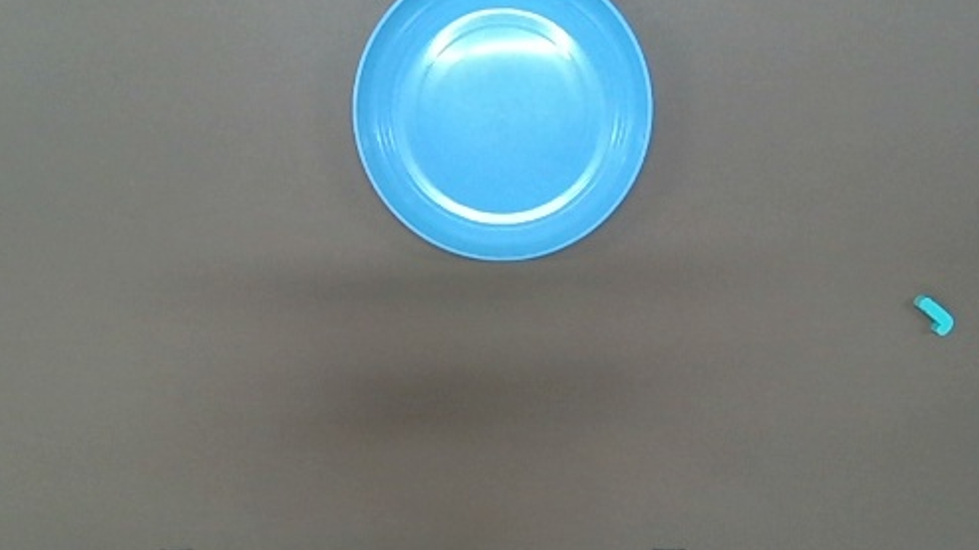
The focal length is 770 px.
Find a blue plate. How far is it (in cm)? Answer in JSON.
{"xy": [501, 88], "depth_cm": 52.2}
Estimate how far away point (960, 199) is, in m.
0.542
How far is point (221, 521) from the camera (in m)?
0.603
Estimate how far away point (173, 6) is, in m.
0.517
